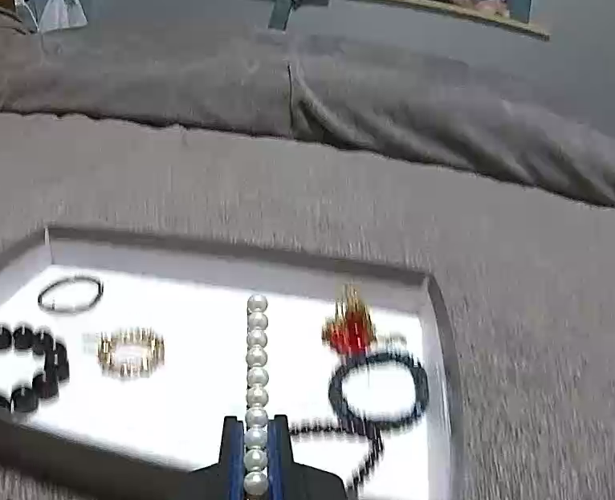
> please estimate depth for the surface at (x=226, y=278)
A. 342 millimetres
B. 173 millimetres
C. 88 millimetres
A
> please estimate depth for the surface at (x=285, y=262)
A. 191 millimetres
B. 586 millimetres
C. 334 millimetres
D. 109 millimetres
C
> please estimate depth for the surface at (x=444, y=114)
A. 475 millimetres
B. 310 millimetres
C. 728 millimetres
C
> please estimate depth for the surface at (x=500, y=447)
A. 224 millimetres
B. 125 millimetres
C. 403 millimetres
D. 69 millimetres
A
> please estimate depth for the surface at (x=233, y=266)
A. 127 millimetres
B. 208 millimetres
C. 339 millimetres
C
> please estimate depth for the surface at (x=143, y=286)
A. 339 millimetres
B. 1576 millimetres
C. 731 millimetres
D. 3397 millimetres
A
